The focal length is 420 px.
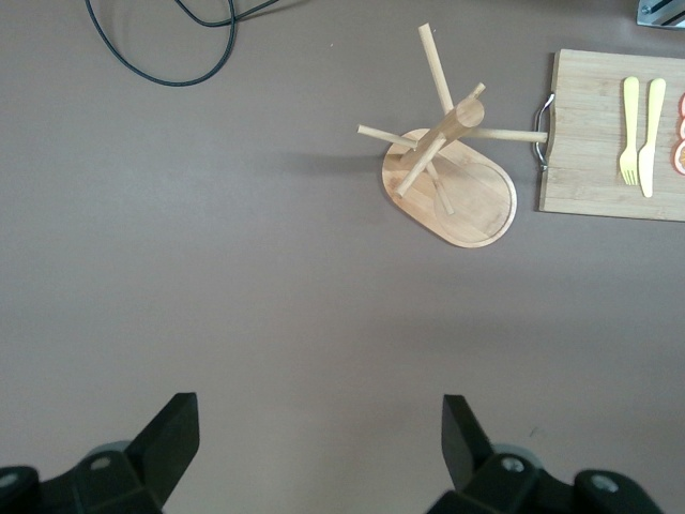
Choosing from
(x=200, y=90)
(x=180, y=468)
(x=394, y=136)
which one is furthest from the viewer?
(x=200, y=90)

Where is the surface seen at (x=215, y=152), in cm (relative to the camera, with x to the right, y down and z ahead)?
(-19.7, -16.5, 62.4)

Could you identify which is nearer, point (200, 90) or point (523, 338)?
point (200, 90)

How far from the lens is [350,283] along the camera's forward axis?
2.124 ft

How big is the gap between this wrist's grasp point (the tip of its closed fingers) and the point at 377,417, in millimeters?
540

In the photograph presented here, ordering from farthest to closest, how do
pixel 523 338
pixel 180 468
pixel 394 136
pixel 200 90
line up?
pixel 523 338
pixel 200 90
pixel 394 136
pixel 180 468

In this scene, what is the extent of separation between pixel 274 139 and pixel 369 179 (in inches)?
6.13

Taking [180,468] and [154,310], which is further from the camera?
[154,310]

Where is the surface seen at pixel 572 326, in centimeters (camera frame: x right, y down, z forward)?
(36.4, 10.4, 66.4)

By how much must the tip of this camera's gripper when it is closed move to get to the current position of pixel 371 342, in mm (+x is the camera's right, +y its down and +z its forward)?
(51, 65, 492)

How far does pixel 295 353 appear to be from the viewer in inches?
25.76

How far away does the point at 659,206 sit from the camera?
63.6cm

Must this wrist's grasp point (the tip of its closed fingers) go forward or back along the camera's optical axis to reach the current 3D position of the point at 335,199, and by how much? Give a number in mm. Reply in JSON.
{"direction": "forward", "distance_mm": 472}

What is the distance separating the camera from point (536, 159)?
0.640 metres

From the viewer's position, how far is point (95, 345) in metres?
0.643

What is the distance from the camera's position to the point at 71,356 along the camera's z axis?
643 millimetres

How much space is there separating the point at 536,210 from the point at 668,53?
0.308 m

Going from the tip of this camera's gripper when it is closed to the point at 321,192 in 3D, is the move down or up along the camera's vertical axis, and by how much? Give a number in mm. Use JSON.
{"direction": "up", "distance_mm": 168}

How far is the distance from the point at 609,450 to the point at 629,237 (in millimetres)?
354

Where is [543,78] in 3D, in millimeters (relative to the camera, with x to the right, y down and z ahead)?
(302, -280, 630)

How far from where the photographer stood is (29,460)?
0.655 metres

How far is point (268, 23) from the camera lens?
0.611 metres

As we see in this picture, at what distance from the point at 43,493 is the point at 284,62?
0.626m

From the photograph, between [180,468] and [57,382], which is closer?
[180,468]

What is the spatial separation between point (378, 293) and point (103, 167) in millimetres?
460

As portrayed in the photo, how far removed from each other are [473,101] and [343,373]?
46.0 centimetres

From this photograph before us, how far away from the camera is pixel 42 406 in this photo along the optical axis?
648 millimetres
